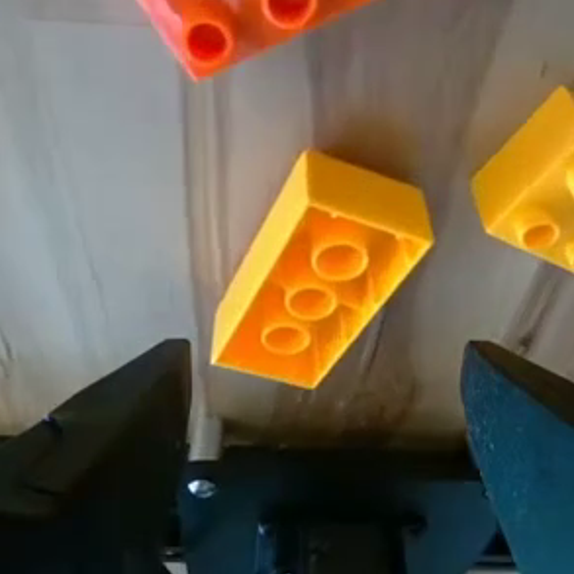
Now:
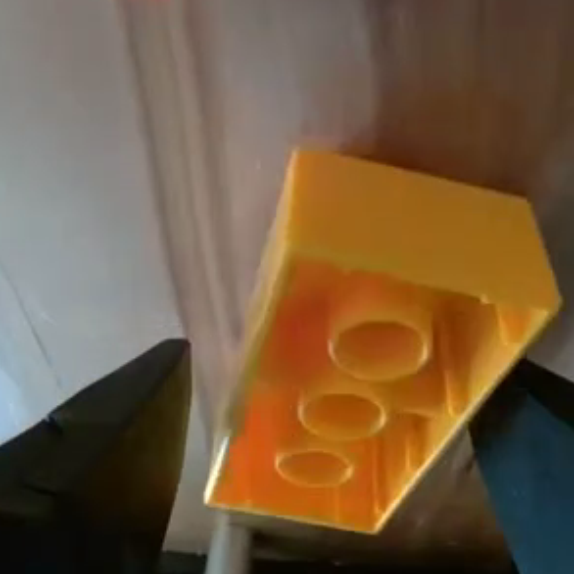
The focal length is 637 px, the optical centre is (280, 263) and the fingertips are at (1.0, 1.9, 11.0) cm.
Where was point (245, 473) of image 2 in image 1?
[242, 343]
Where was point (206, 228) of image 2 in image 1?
[213, 194]
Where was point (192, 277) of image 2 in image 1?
[201, 225]
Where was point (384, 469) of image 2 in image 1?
[326, 341]
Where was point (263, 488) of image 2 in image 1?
[250, 354]
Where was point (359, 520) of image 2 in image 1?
[304, 376]
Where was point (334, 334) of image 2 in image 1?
[317, 251]
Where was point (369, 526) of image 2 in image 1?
[310, 381]
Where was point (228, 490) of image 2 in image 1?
[228, 355]
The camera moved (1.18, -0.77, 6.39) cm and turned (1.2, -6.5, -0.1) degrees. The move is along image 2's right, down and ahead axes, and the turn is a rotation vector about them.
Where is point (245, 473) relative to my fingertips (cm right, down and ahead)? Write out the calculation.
Match in image 1: (242, 343)
Lens distortion: small
With the camera's turn undone = (242, 343) rotated by (-1.2, 6.5, 0.1) degrees = (314, 357)
Disparity in y = 357 - 473 = -116 px
Pixels from centre = 357 - 263 = 94 px
Depth = (focal length × move down - pixels from centre × move ahead) / disparity = (637 × (-0.77) - 94 × 6.39) / (-116) = (-490.49 - 600.66) / (-116) = -1091.15 / (-116) = 9.4 cm
Right of the camera = (x - centre x) × depth / focal length = (245 - 280) × 9.4 / 637 = -0.5 cm
Down from the camera = (y - centre y) × depth / focal length = (473 - 263) × 9.4 / 637 = 3.1 cm
From the fingertips = (right, down, depth) - fingertips = (-0.5, 3.1, 9.4) - (1.0, 1.9, 11.0) = (-1.5, 1.2, -1.6) cm
If I closed now, would that point be between the fingertips? yes
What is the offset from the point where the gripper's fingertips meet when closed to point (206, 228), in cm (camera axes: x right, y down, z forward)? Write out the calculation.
Match in image 1: (213, 194)
Lens distortion: small
With the camera's turn undone = (213, 194) rotated by (-1.2, 6.5, 0.1) degrees = (286, 208)
Disparity in x = 286 - 206 = 80 px
Pixels from centre = 286 - 280 = 6 px
Depth = (focal length × move right - pixels from centre × move ahead) / disparity = (637 × 1.18 - 6 × 6.39) / 80 = (751.66 - 38.34) / 80 = 713.32 / 80 = 8.9 cm
Right of the camera = (x - centre x) × depth / focal length = (206 - 280) × 8.9 / 637 = -1.0 cm
Down from the camera = (y - centre y) × depth / focal length = (228 - 263) × 8.9 / 637 = -0.5 cm
From the fingertips = (right, down, depth) - fingertips = (-1.0, -0.5, 8.9) - (1.0, 1.9, 11.0) = (-2.0, -2.4, -2.1) cm
If I closed now, would that point be between the fingertips? no
